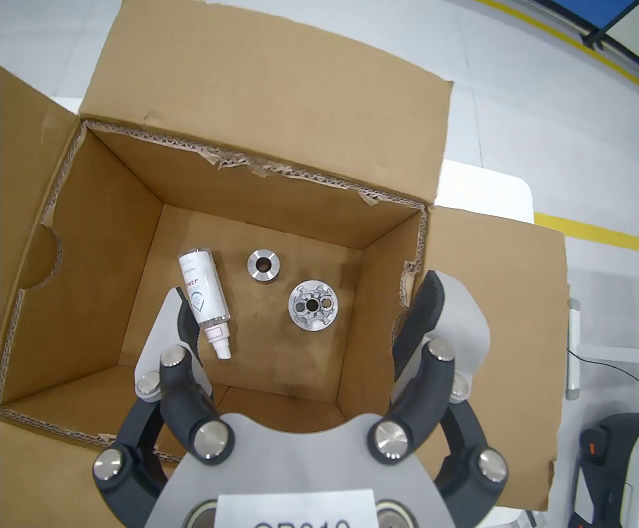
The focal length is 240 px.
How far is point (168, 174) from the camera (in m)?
0.262
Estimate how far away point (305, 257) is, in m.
0.357
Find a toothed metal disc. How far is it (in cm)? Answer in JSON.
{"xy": [314, 305], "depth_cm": 33.1}
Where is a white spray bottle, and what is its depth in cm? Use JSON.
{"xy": [204, 294], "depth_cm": 29.7}
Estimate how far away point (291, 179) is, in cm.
22.5
